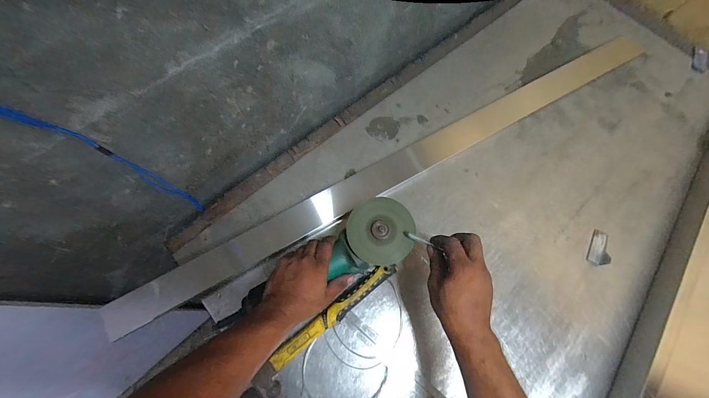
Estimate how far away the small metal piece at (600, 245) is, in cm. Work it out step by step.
Edge pixels: (598, 229), (598, 266)
Real size parallel to the image plane ≈ 6.6 cm
Size in the image = 266 - 229 = 37 px
Focal length ≈ 310 px
Distance = focal length * real size / size in the image = 310 * 6.6 / 37 = 55.3 cm
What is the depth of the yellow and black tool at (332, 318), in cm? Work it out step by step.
Edge pixels: (270, 366), (391, 265)
Real size parallel to the image plane ≈ 25.4 cm
Size in the image = sqrt((391 - 270)^2 + (366 - 265)^2) = 158 px
Distance = focal length * real size / size in the image = 310 * 25.4 / 158 = 49.8 cm
